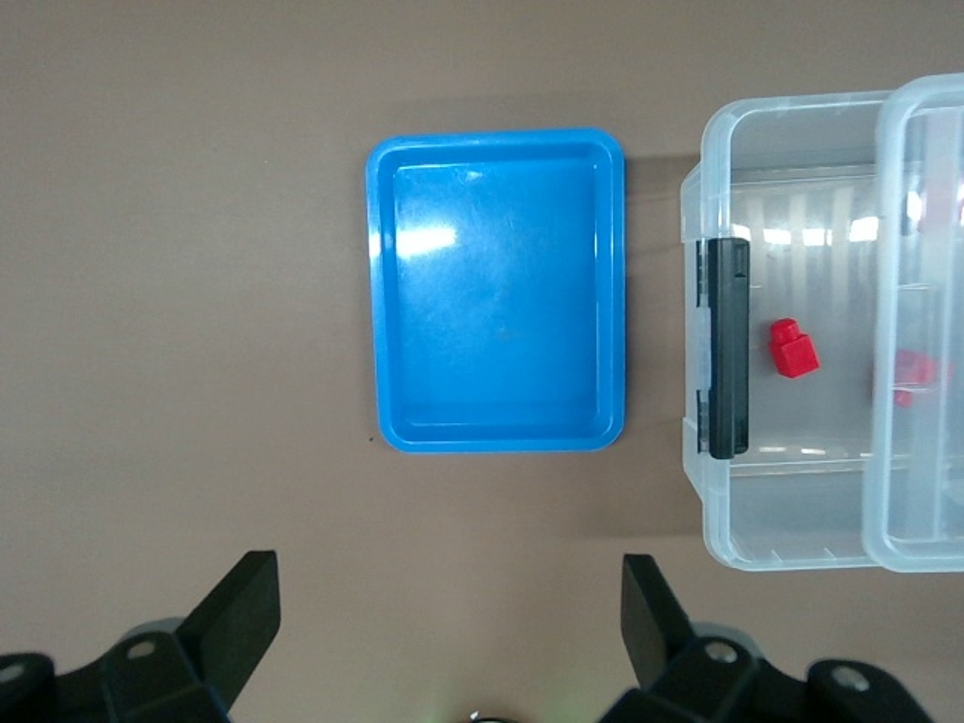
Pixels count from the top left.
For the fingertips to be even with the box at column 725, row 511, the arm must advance 32.0cm.
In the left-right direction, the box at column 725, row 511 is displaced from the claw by 21.1cm right.
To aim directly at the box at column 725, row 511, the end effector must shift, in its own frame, down.
